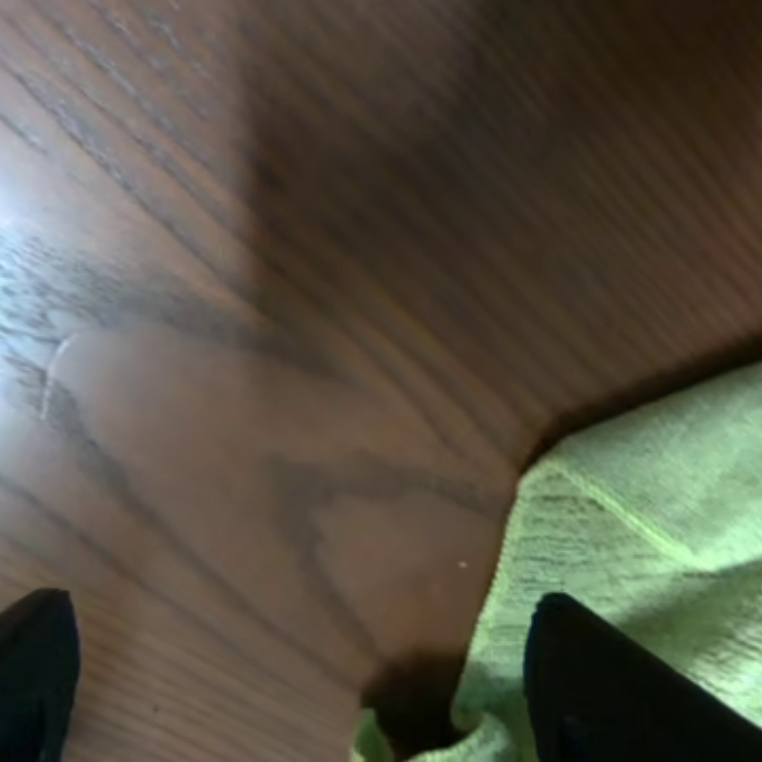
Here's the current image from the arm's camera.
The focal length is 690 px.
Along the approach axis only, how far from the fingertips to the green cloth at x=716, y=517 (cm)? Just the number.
10.7

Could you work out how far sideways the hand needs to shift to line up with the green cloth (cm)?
right 13.6

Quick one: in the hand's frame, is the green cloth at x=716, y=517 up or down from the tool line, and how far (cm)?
down 6.3

